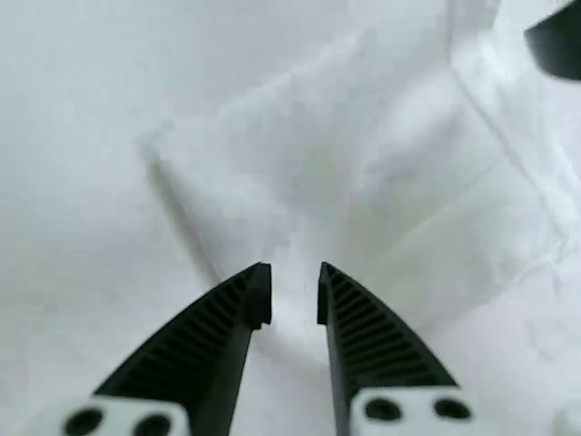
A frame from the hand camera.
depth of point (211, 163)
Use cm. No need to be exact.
21 cm
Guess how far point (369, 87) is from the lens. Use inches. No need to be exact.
9 in
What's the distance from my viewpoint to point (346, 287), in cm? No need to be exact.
12 cm
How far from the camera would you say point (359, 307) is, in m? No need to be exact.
0.11 m
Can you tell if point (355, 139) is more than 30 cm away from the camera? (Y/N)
N
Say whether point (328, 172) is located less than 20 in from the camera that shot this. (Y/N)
Y
